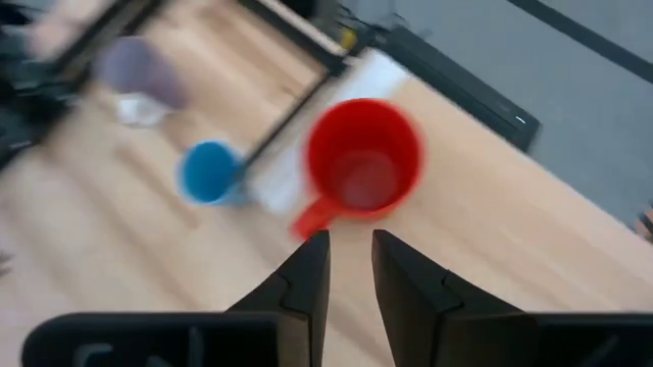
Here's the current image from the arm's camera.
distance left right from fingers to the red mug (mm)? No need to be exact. right 27
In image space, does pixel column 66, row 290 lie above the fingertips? no
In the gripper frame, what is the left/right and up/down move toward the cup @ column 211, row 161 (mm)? left 159 and down 67
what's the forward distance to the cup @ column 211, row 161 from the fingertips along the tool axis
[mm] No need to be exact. 320
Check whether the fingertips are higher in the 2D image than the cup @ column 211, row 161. no
